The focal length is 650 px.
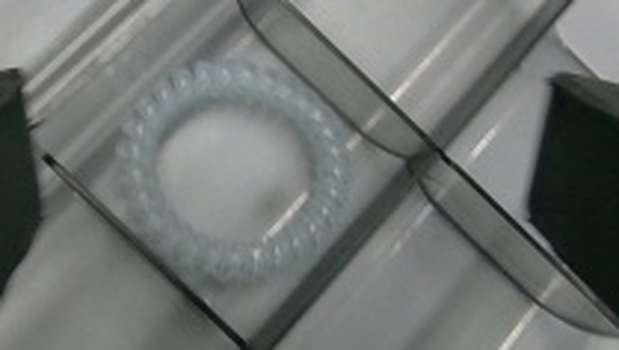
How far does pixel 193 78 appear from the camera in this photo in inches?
6.14

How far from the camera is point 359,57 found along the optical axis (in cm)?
16.9

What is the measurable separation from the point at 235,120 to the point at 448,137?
5.5cm

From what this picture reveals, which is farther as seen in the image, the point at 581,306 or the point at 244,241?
the point at 581,306

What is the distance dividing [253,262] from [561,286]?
3.20 inches

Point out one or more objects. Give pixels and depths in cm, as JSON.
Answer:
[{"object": "box", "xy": [513, 34], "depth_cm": 18.1}]

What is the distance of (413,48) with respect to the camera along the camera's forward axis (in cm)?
17.3

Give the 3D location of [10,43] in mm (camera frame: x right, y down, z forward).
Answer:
(-72, -32, 147)

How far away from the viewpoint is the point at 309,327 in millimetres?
156

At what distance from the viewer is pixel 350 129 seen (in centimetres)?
16.5

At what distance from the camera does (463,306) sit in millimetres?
167

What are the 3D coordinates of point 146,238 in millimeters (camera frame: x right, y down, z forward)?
(-39, 15, 149)

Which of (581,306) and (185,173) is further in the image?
(581,306)

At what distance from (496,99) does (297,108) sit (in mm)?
55

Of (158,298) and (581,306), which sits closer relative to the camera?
(158,298)

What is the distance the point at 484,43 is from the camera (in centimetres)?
17.9

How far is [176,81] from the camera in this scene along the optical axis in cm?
15.5
